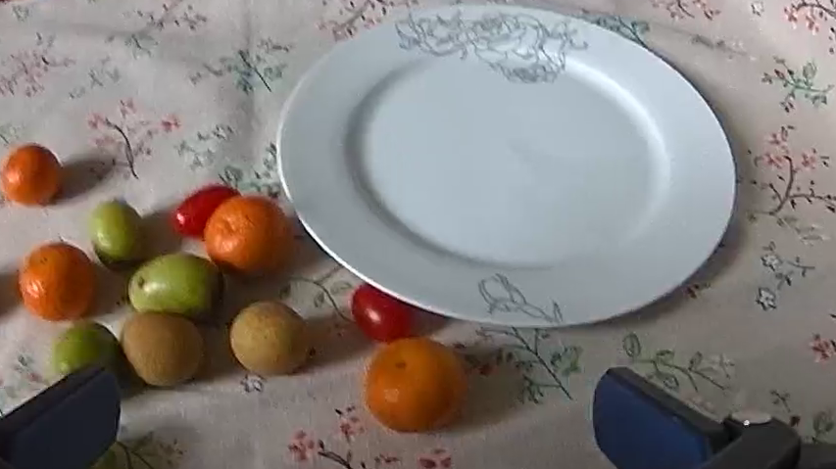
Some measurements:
Question: Which is horizontally closer to the image's left edge, the tomato located at x=194, y=211 or the orange located at x=417, y=380?
A. the tomato
B. the orange
Answer: A

Question: After turning the printed photo 360 degrees, which side of the tomato located at x=194, y=211 is the orange located at x=417, y=380 on, left or right?
A. left
B. right
Answer: B

